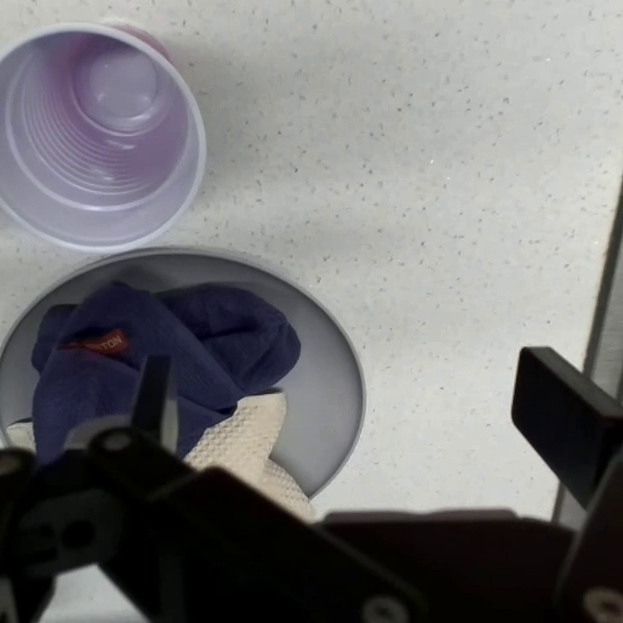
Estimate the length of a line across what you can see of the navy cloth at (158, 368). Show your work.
Physical size ~ 16.0 cm
Endpoints: (41, 374), (295, 363)
Size in the image = sqrt((295 - 41)**2 + (374 - 363)**2) = 254 px
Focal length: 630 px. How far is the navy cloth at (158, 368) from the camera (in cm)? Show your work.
Depth = focal length * physical size / size in the image = 630 * 16.0 / 254 = 39.7 cm
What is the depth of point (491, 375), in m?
0.46
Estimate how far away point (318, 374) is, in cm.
44.9
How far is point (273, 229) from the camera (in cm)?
39.8
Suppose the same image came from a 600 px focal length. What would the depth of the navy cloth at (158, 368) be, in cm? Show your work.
Depth = focal length * physical size / size in the image = 600 * 16.0 / 254 = 37.8 cm
